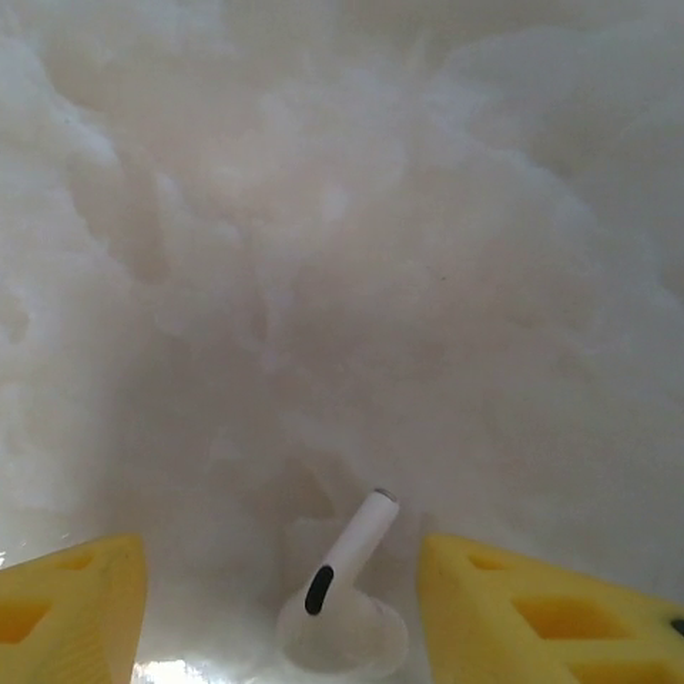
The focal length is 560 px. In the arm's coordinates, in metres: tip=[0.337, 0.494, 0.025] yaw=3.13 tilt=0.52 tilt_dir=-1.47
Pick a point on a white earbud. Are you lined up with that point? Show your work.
White earbud: pixel (341, 607)
Spot straight below the gripper: (283, 540)
Error right in the image ≈ 0.011 m
Error up in the image ≈ -0.013 m
Image right, in the arm's axes = (cos(yaw), sin(yaw)) = (cos(3.13), sin(3.13)) = (-1.000, 0.012)
Image up, in the arm's axes = (-sin(yaw), cos(yaw)) = (-0.012, -1.000)
Move = error right * image right + error up * image up = 0.011 * (-1.000, 0.012) + (-0.013) * (-0.012, -1.000) = (-0.011, 0.013) m
New position = tip + move = (0.337, 0.494) + (-0.011, 0.013) = (0.326, 0.507) m
Distance to move = sqrt((-0.011)^2 + 0.013^2) = 0.017 m
Lined up (within 0.02 m)? 0.017 < 0.02, so yes
